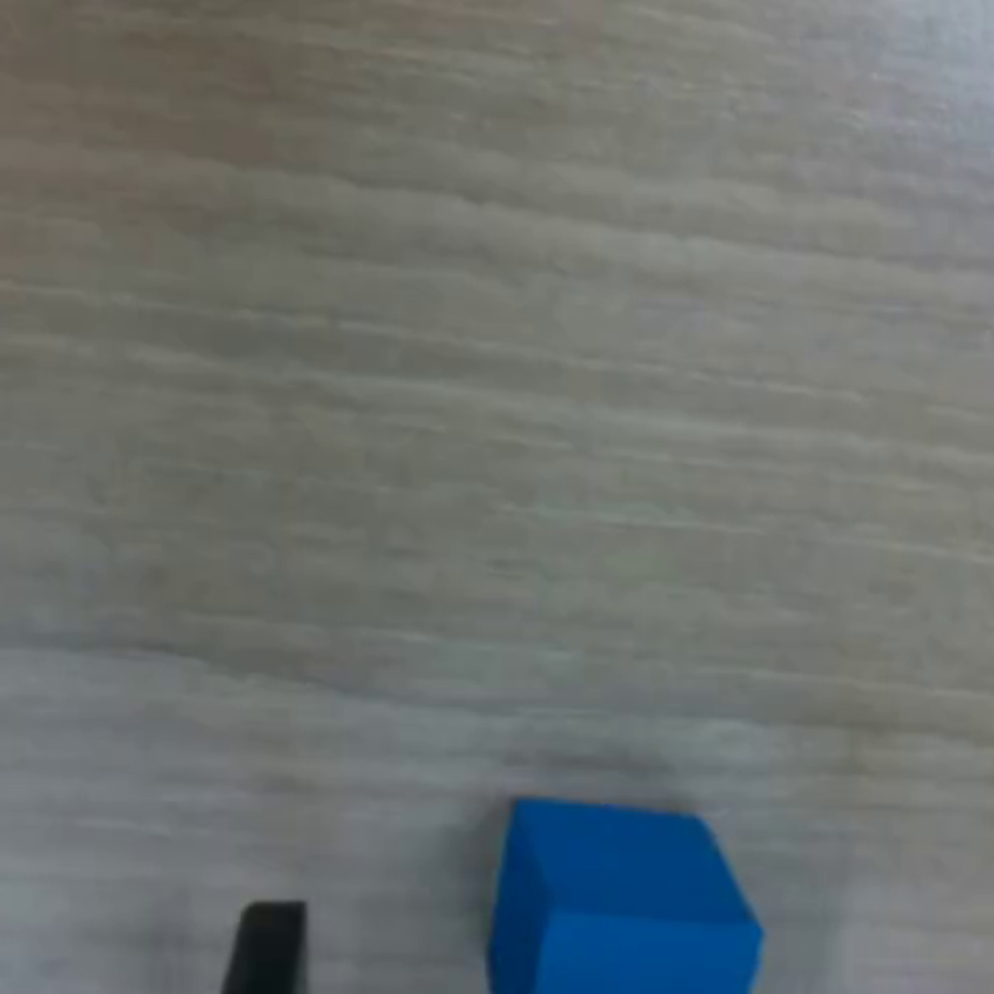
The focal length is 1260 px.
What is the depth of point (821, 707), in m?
0.165
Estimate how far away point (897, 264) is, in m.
0.150
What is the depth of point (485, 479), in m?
0.154
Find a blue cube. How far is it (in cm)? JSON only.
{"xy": [620, 899], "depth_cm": 14.6}
